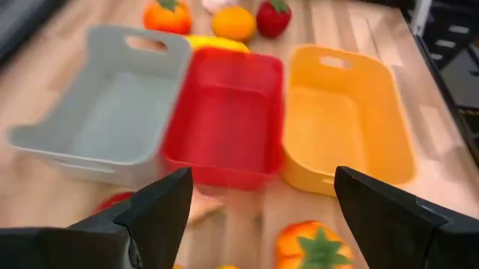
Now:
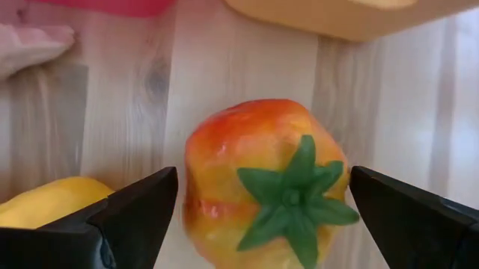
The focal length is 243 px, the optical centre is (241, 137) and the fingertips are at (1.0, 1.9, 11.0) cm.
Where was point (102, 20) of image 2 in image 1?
[233, 193]
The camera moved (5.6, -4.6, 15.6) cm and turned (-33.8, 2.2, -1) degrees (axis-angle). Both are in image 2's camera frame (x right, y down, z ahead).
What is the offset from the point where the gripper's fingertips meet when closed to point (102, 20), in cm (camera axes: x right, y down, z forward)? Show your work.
Same point in image 1: (233, 193)
Lens distortion: small
With the camera's turn undone = (233, 193) rotated by (33.8, -2.2, 1) degrees = (223, 44)
Disparity in x = 223 - 102 = 121 px
Pixels from centre = 223 - 241 = -18 px
Depth = (focal length · move right - pixels from centre · move ahead) / disparity = (243 · 5.6 - (-18) · 15.6) / 121 = (1360.8 - (-280.8)) / 121 = 1641.6 / 121 = 13.6 cm
Right of the camera = (x - centre x) · depth / focal length = (102 - 241) · 13.6 / 243 = -7.8 cm
Down from the camera = (y - centre y) · depth / focal length = (20 - 137) · 13.6 / 243 = -6.5 cm
Offset = (right, down, depth) - fingertips = (-7.8, -6.5, 13.6) - (1.0, 1.9, 11.0) = (-8.8, -8.4, 2.6) cm
Is that point where the fingertips would close? no
